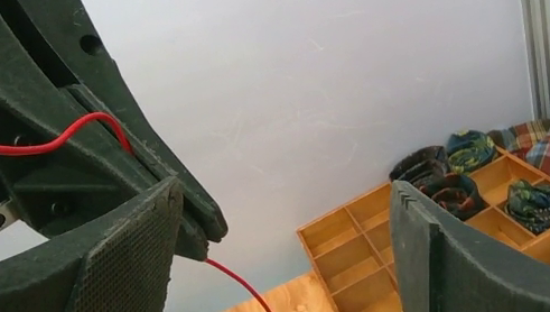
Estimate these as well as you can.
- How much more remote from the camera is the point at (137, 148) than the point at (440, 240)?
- approx. 2.7 in
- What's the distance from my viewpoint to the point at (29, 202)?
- approx. 7.2 in
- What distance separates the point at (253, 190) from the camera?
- approx. 29.4 in
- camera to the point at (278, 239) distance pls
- approx. 31.1 in
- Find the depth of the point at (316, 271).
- approx. 27.4 in
